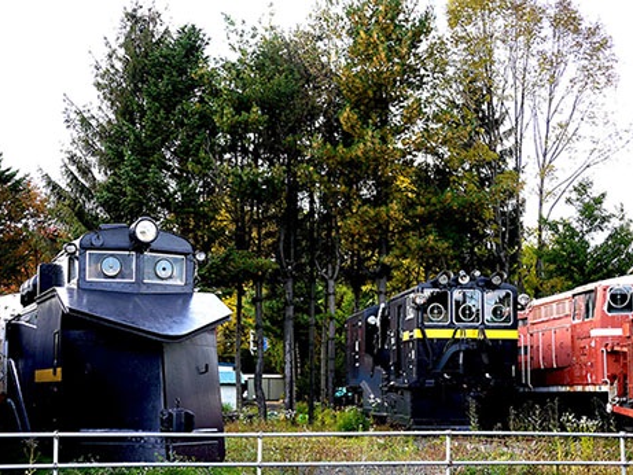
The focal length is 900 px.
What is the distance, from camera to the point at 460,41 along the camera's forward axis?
1290 inches

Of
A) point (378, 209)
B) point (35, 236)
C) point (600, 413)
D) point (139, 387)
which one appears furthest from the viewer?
point (35, 236)

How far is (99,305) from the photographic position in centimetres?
1355

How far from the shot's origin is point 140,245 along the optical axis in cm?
1489

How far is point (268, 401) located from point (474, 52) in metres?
28.9

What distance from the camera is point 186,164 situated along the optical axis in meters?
35.1

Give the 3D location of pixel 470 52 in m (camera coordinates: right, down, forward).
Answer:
(5.55, -6.67, 32.55)

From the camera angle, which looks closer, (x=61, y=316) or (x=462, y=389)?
(x=61, y=316)

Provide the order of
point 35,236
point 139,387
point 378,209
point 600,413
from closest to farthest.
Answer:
point 139,387 → point 600,413 → point 378,209 → point 35,236

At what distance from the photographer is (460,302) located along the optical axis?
22.5 m

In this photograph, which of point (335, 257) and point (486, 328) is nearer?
point (486, 328)

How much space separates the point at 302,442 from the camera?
18639 millimetres

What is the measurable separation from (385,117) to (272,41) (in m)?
5.20

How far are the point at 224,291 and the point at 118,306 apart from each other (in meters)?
20.8

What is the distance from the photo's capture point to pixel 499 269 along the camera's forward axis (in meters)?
33.9

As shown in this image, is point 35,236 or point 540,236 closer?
point 540,236

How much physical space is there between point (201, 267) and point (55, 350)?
18.2 meters

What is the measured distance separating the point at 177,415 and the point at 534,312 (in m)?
16.5

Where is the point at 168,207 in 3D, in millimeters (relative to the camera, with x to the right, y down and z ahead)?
(-5637, -1122, 34055)

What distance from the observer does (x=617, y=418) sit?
21.4 meters

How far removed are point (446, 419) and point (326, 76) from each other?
15.9 meters

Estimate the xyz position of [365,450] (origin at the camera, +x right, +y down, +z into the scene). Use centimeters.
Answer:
(90, 388, 1633)

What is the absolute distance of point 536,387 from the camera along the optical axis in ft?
83.4
